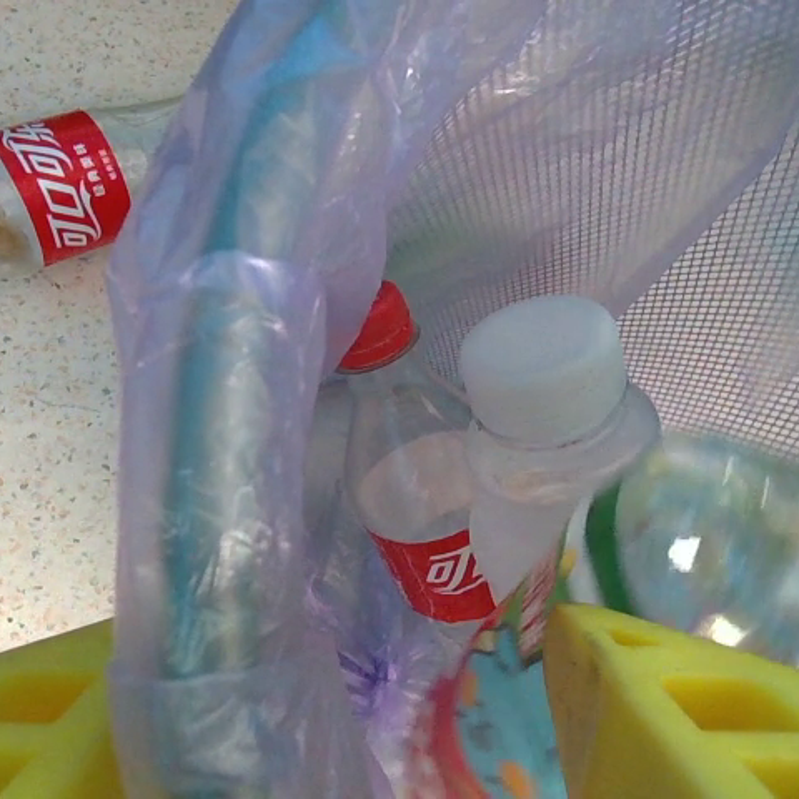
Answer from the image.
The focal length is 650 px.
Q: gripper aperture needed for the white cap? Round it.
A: 4 cm.
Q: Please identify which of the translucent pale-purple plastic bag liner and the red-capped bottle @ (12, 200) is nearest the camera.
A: The translucent pale-purple plastic bag liner.
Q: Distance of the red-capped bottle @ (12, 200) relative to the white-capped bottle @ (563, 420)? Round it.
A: 25 cm.
